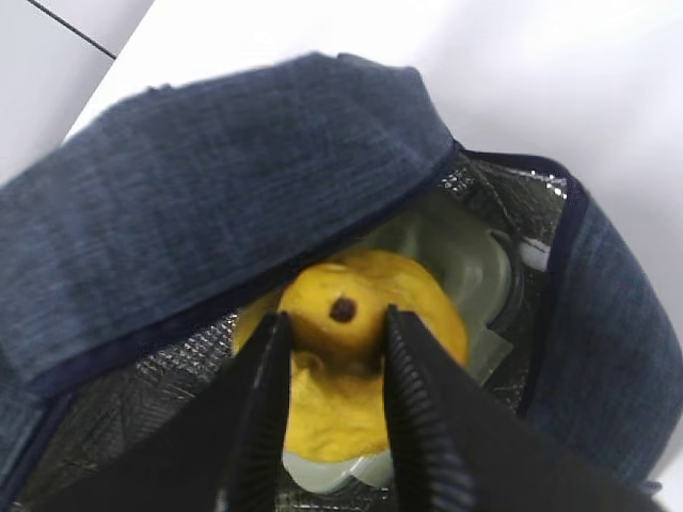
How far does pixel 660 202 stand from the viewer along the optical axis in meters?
0.26

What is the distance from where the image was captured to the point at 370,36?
410 millimetres

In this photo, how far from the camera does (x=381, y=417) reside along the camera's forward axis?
0.12 m

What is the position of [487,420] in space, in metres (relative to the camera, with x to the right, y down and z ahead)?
(0.021, 0.026, 0.076)

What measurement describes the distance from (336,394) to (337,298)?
0.072 feet

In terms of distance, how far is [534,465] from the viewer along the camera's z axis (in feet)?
0.21

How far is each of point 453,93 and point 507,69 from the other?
36 millimetres

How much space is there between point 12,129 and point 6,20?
132 mm

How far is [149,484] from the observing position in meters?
0.06

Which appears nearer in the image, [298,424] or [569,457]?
[569,457]

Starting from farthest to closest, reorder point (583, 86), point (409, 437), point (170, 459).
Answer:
point (583, 86) → point (409, 437) → point (170, 459)

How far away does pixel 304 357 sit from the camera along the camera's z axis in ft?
0.38

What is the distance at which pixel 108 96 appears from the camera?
2.094ft

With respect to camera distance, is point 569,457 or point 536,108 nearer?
point 569,457

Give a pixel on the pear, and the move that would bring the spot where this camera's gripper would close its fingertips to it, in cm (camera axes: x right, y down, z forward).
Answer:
(352, 321), offset (0.3, -0.7, -0.8)

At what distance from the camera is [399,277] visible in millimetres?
135

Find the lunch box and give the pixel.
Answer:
[470,268]

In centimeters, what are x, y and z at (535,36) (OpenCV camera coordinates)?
(12.0, -12.5, 33.1)
